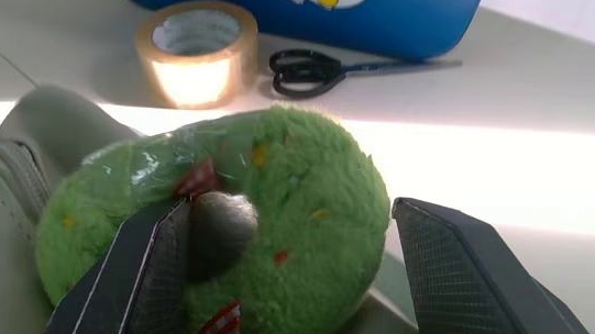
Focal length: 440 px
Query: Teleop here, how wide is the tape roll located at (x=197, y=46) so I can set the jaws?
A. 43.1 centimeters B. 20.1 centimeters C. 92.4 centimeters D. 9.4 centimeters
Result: D.
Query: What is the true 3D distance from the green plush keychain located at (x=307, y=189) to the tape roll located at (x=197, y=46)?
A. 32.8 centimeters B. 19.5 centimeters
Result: A.
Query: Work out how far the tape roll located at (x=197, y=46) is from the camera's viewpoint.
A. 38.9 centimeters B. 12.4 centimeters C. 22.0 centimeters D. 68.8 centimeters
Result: A.
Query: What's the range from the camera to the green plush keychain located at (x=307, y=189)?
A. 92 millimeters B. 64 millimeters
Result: A.
